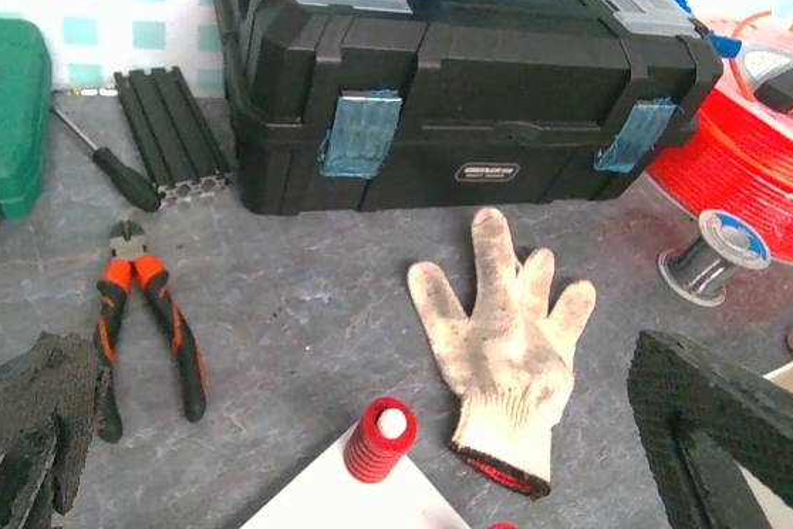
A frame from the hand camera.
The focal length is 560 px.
> What forward advance puts the fingertips level with the white base plate at [323, 499]? Use centimeters.
around 13.6 cm
> What forward advance puts the fingertips level with the screwdriver? Use centimeters.
around 31.5 cm
> What forward advance puts the fingertips level with the large red spring at [382, 437]? Use centimeters.
around 13.7 cm
> What forward advance puts the fingertips level with the dirty white glove? Use centimeters.
around 23.2 cm
> the move, not forward, that aims the claw at the white base plate at [323, 499]? Use centimeters.
3.7 cm left; 21.1 cm down
> Please give the horizontal and the vertical move that line up the jaws with the large red spring at [382, 437]. Use centimeters.
0.4 cm left; 16.3 cm down
> Would you need to slide right to line up with the screwdriver? Return a boolean.
false
> From the wrist camera, does the dirty white glove show up left or right of the gripper?
right
